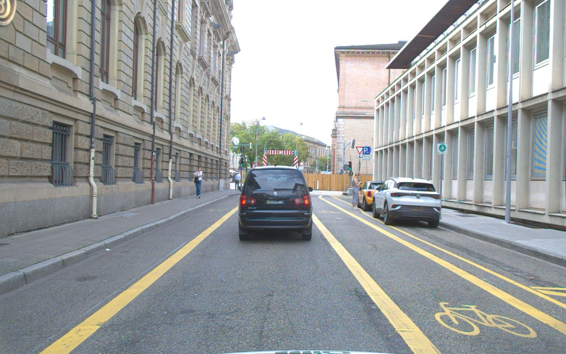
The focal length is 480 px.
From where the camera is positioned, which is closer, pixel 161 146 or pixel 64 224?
pixel 64 224

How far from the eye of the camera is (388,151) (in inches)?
1515

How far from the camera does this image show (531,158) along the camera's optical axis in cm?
1695

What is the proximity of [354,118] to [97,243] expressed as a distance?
2208 inches

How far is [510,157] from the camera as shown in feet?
61.2

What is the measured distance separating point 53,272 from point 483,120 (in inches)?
721

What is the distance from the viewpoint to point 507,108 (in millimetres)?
18119

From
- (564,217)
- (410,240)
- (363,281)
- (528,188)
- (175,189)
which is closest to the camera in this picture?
(363,281)

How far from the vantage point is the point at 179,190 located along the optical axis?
27526 millimetres

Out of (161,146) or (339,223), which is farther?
(161,146)

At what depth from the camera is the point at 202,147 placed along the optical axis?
36105mm

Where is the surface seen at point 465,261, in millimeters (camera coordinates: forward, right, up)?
(9271, 3471, -1622)

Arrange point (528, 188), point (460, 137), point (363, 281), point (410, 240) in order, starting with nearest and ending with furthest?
point (363, 281) → point (410, 240) → point (528, 188) → point (460, 137)

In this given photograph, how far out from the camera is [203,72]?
3476 cm

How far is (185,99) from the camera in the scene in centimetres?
2945

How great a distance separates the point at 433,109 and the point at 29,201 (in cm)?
2344

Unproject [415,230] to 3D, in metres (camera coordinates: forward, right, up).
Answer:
(14.62, 3.91, -1.66)

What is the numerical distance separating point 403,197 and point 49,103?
35.7ft

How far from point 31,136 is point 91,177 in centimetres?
360

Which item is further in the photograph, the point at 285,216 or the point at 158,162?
the point at 158,162

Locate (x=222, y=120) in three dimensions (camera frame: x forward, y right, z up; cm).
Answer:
(4667, -641, 498)

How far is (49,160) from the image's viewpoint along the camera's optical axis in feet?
38.7

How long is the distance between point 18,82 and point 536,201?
16.0 meters
